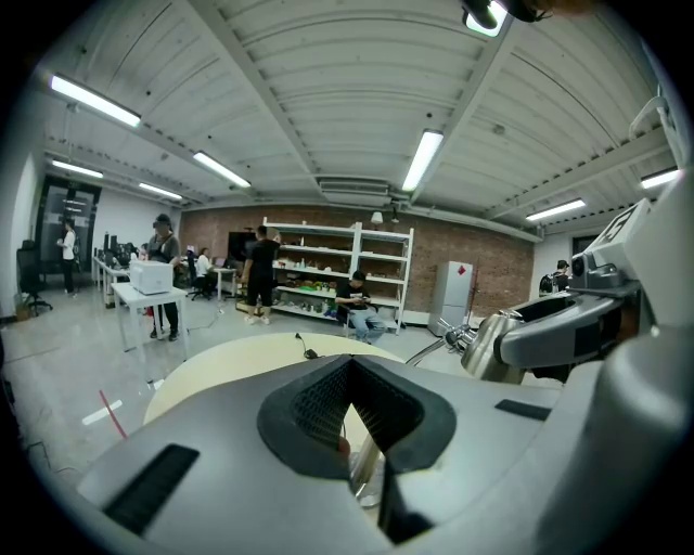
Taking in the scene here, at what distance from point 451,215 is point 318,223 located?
2.848 metres

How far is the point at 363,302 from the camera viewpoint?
90.10 inches

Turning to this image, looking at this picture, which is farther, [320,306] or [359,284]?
[320,306]

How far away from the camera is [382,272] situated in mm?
3365

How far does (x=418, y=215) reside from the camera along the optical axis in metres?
3.303

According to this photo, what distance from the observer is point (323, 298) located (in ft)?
10.869

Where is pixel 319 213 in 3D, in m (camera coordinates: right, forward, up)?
(-0.662, 3.514, 1.406)

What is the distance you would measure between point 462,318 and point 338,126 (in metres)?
3.710

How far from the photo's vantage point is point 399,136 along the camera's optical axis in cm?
160.2

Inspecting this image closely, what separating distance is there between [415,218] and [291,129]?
2.846 metres

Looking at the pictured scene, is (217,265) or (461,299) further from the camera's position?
(217,265)

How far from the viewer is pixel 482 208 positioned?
2.930 meters

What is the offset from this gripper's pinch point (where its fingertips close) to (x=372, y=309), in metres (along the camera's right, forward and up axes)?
(0.330, 2.184, -0.435)

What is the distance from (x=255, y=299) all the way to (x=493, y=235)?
17.052ft

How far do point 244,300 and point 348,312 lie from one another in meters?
2.440

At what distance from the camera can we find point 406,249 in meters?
3.043

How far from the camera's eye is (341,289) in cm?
237.6

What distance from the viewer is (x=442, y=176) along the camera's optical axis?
2.231 m

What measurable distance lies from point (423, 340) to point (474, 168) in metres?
2.917

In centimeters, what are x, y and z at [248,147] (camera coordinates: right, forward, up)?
(-153.2, 189.9, 196.0)

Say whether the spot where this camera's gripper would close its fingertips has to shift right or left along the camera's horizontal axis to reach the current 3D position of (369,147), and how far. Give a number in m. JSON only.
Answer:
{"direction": "right", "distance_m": 0.273}

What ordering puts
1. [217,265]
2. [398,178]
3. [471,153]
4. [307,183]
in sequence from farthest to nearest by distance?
1. [217,265]
2. [307,183]
3. [398,178]
4. [471,153]

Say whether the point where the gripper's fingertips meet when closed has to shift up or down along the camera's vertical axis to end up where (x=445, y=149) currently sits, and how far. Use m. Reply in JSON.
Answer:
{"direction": "up", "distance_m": 1.471}

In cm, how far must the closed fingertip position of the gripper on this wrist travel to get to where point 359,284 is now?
228.4

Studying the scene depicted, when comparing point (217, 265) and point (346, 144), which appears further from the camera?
point (217, 265)

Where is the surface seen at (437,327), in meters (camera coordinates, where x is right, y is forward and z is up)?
(1.720, 2.872, -1.022)

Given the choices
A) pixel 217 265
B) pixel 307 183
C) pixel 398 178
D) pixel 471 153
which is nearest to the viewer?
pixel 471 153
